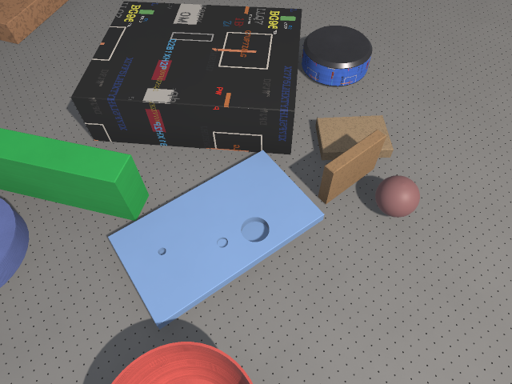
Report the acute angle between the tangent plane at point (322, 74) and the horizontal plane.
90°
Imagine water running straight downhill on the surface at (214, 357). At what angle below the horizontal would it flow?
78°
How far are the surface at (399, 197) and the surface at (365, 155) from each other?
5 centimeters
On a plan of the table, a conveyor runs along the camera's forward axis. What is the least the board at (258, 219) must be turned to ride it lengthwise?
56°
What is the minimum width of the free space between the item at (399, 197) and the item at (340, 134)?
4 centimeters
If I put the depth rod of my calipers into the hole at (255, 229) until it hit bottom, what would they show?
1 centimeter
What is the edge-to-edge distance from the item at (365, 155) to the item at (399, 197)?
2 centimeters
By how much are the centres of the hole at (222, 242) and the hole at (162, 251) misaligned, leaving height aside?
5 centimeters
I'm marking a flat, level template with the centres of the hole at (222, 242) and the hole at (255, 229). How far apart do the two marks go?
3 centimeters
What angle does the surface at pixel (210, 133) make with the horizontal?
90°
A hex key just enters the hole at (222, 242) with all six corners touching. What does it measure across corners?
1 centimeter
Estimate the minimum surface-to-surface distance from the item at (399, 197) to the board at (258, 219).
5 centimeters
